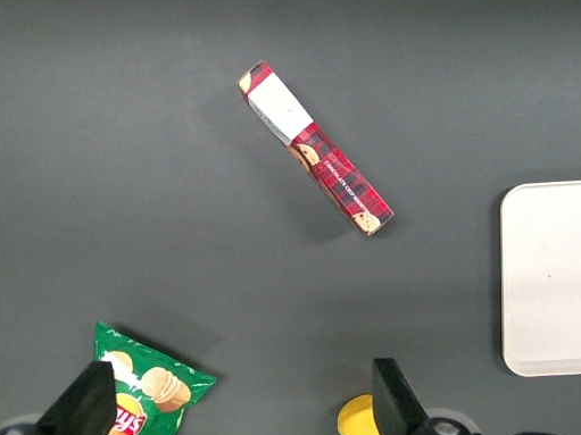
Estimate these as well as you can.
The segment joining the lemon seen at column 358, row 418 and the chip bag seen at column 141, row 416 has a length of 290 mm.
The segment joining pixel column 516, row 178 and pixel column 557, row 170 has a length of 54 mm.
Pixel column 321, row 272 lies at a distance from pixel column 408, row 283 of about 121 mm.
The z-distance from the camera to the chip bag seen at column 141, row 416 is 557 mm.
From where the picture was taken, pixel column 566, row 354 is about 622 mm away.
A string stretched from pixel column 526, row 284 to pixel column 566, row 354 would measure 116 mm.
